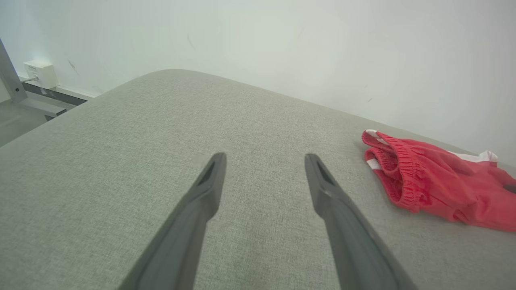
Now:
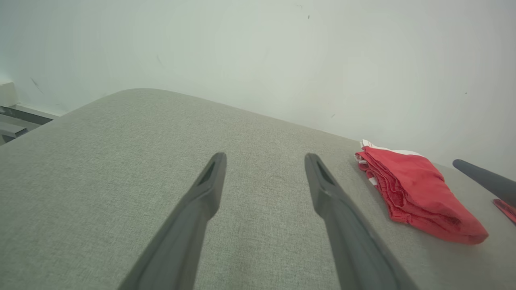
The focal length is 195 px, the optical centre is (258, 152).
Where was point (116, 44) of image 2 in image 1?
[146, 24]
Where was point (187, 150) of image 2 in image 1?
[223, 132]
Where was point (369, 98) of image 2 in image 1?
[414, 80]
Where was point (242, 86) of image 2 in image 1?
[273, 67]
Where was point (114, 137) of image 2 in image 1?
[151, 117]
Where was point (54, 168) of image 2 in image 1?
[96, 146]
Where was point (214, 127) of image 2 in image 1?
[249, 109]
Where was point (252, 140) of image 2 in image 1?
[288, 123]
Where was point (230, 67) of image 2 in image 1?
[261, 47]
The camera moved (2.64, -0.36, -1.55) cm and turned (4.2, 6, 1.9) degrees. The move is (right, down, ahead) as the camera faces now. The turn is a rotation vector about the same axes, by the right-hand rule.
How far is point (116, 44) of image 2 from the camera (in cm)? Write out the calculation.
In image 1: (146, 24)
Lens distortion: too large to triangulate
Depth ≈ 57.5 cm
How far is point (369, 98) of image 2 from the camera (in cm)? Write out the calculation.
In image 1: (414, 80)
Lens distortion: small
Corrected for the turn = (414, 80) rotated by (-4.2, -6, -1.9) degrees = (378, 96)
Disparity in x = 378 − 369 = 9 px, too small to triangulate
Depth ≈ 62.3 cm
